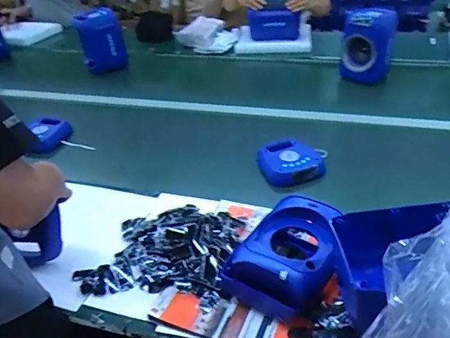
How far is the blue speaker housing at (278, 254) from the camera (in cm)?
84.5
